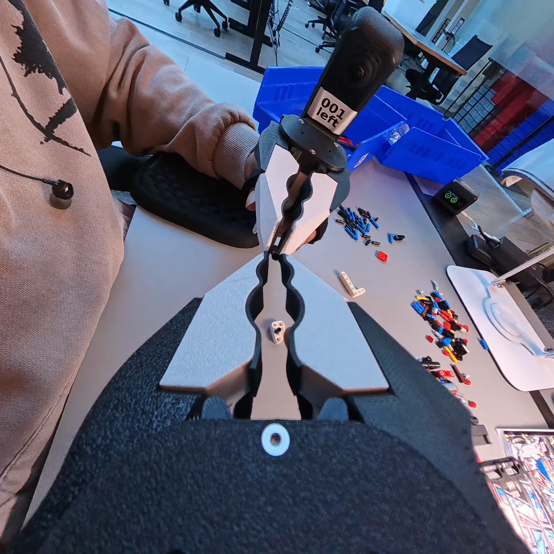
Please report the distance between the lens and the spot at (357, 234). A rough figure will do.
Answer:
It's about 41 cm away.
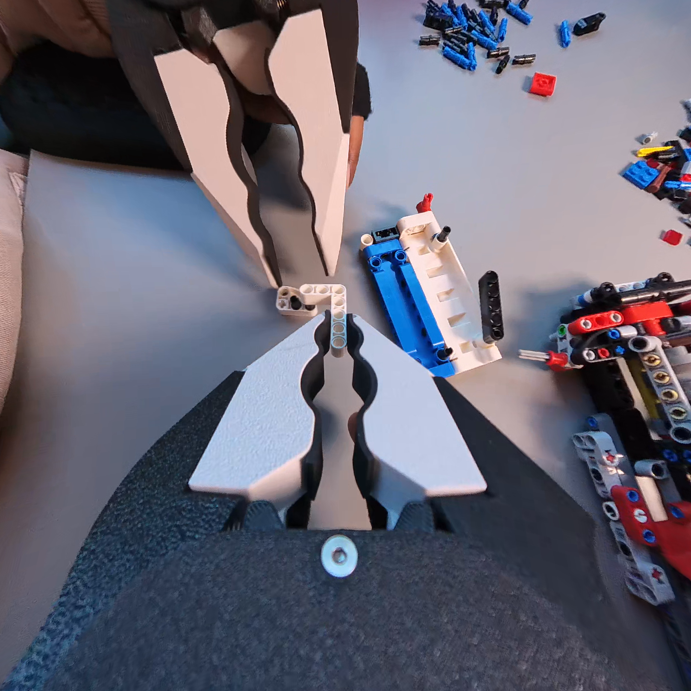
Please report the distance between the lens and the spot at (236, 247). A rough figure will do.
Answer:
It's about 19 cm away.
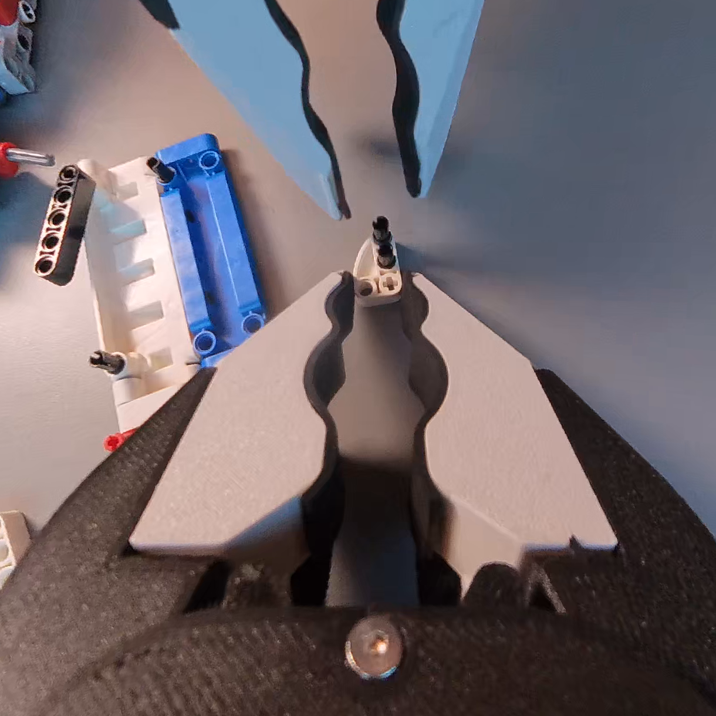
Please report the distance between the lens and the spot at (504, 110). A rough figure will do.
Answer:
It's about 16 cm away.
